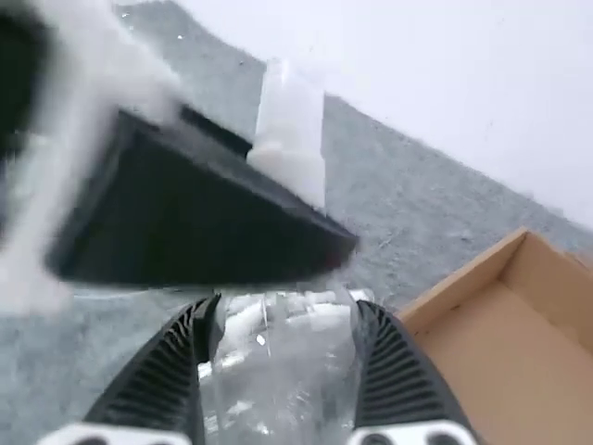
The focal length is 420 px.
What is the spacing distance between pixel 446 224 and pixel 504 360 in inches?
6.74

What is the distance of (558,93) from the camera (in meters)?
0.461

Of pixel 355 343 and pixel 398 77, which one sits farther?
pixel 398 77

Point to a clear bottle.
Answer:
(278, 380)

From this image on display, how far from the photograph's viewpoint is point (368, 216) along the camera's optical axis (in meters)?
0.471

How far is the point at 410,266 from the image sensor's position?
425mm

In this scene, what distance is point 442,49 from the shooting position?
51.5 cm

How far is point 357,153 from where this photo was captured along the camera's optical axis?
0.559 metres

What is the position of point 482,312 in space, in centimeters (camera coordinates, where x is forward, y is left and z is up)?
(38.6, -16.3, -8.2)

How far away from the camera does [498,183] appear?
1.798 feet

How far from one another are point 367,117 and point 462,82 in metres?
0.148

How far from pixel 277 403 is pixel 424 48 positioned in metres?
0.521

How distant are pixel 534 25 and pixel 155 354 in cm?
50.6

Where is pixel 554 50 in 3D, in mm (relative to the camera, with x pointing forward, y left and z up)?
(444, -265, 183)

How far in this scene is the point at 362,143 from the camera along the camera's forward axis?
0.578 metres

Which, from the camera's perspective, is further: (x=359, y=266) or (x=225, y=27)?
(x=225, y=27)

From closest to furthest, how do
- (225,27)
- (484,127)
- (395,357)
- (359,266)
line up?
(395,357) < (359,266) < (484,127) < (225,27)

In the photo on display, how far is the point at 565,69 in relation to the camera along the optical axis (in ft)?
1.463
